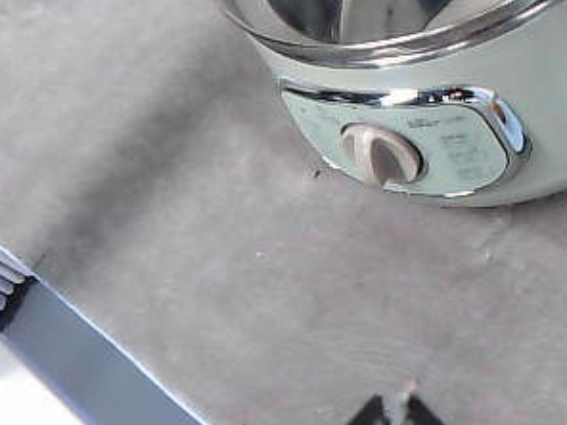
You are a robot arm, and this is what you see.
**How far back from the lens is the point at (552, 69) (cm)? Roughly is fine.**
Approx. 34 cm

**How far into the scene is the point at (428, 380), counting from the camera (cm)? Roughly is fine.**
Approx. 42 cm

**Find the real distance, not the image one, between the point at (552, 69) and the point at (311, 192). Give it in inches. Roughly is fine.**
Approx. 8 in

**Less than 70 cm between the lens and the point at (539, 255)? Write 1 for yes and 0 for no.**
1

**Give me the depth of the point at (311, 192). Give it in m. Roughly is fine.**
Approx. 0.52 m

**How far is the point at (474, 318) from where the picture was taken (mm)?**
Approx. 421 mm

